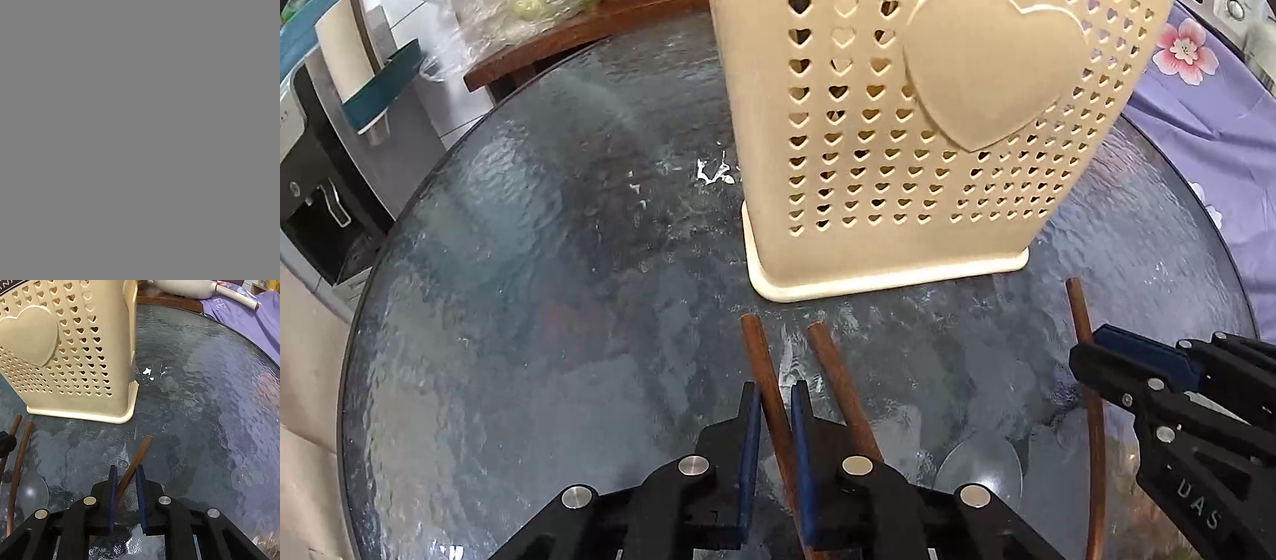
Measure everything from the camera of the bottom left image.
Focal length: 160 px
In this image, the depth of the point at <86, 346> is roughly 9 cm.
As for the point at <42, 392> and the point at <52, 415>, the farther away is the point at <52, 415>.
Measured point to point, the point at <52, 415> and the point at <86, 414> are 4 cm apart.
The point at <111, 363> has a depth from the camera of 10 cm.
